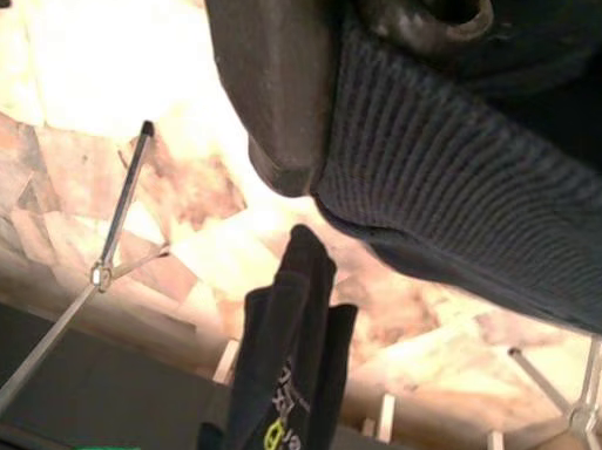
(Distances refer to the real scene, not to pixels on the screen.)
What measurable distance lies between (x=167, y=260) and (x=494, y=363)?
3.383 feet

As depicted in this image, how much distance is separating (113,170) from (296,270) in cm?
60.4

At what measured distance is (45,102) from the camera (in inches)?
43.73

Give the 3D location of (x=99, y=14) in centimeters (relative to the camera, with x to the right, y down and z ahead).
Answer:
(-40.3, -42.1, 92.8)

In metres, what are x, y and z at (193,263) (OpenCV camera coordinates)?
(-0.326, 0.115, 1.400)

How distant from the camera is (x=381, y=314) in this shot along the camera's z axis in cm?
135.0

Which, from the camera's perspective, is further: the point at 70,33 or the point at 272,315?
the point at 70,33

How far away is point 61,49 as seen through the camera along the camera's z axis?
100.2cm

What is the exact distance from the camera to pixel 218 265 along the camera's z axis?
1.378m

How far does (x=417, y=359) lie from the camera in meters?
1.460

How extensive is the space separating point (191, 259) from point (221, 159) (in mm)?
416

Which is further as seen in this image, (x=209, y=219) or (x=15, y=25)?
(x=209, y=219)

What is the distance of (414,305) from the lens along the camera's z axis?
4.229 ft

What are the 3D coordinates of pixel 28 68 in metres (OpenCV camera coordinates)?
(-0.622, -0.358, 1.053)

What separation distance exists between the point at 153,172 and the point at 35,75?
0.338 meters

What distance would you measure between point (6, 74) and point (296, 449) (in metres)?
1.050

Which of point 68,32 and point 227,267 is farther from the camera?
point 227,267

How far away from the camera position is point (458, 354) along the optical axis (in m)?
1.393

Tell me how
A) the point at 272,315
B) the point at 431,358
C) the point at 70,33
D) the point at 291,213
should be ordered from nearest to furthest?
the point at 272,315
the point at 70,33
the point at 291,213
the point at 431,358

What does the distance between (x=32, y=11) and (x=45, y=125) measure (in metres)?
0.295

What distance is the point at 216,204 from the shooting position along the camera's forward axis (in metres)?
1.200

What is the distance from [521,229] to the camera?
7.9cm

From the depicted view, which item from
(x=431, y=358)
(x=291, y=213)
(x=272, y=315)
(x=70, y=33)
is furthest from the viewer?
(x=431, y=358)
